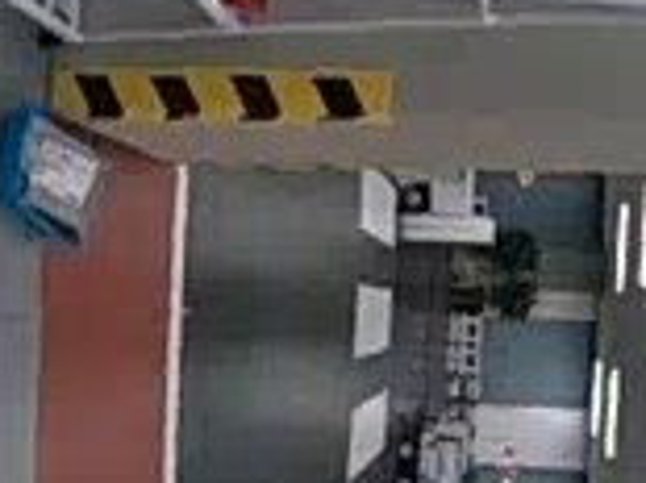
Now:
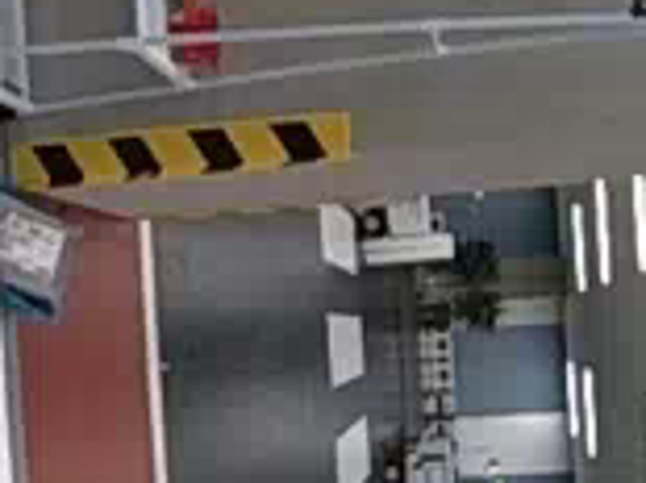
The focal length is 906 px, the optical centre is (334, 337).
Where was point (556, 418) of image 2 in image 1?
[578, 415]
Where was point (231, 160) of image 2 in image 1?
[269, 110]
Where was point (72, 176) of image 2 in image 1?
[112, 110]
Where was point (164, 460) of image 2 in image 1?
[177, 404]
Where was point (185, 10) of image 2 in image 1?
out of view
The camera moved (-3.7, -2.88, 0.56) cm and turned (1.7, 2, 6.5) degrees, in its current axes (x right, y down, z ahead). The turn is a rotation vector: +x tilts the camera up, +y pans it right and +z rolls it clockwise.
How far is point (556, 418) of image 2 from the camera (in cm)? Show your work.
Match in image 1: (578, 415)
Lens distortion: small
With the camera's turn undone = (578, 415) rotated by (-1.7, -2, -6.5) degrees = (554, 415)
Shift in y = 415 - 418 = -3 px, too small to triangulate
Depth by eye ≈ 1073.1 cm
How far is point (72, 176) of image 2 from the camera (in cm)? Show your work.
Match in image 1: (112, 110)
Lens distortion: small
With the camera's turn undone = (112, 110) rotated by (-1.7, -2, -6.5) degrees = (57, 165)
Shift in x = 57 - 72 = -15 px
Pixels from centre = 57 - 334 = -277 px
Depth = (focal length · move right - pixels from centre · move ahead) / shift = (906 · (-3.7) - (-277) · 0.56) / (-15) = (-3352.2 - (-155.12)) / (-15) = -3197.08 / (-15) = 213.1 cm
